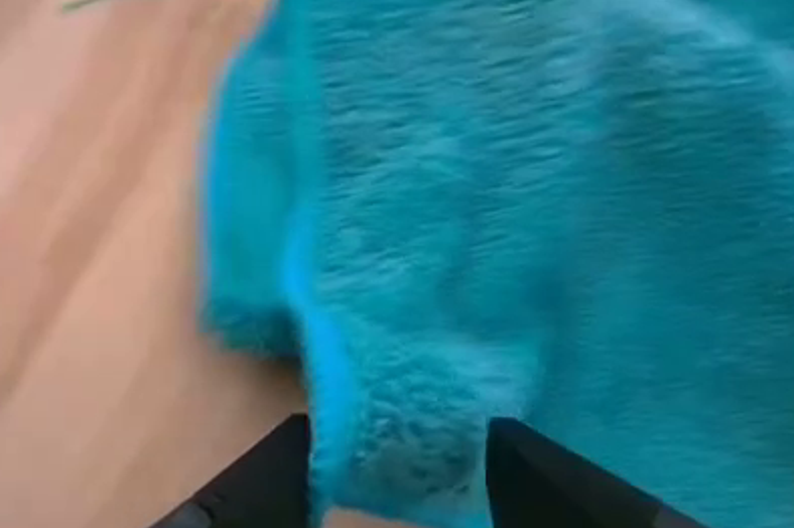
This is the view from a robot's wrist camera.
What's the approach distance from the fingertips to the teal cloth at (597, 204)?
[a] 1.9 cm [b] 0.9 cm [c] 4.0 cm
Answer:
c
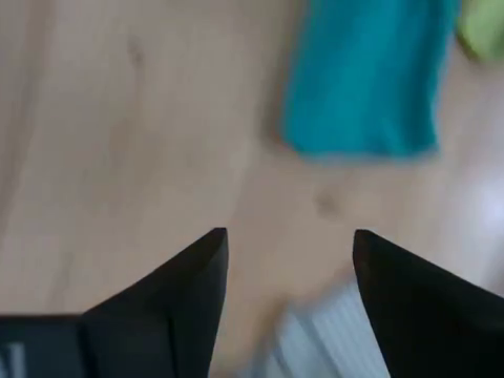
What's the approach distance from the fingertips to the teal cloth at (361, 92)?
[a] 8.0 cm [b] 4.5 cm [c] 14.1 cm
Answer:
a
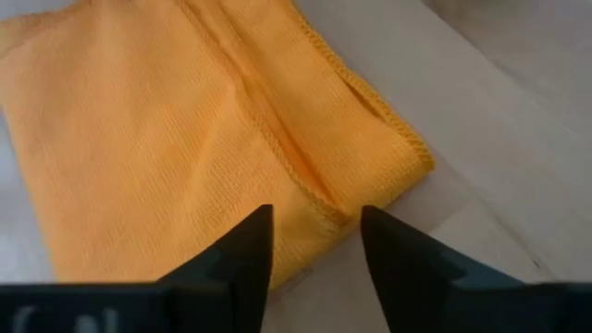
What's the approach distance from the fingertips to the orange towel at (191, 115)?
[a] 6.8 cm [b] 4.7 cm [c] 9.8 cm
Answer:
b
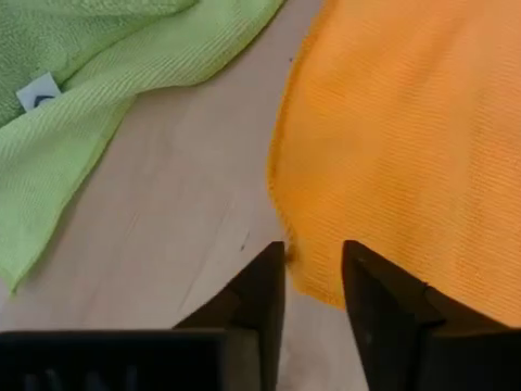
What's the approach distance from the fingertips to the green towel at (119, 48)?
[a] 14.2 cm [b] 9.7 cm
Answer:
b
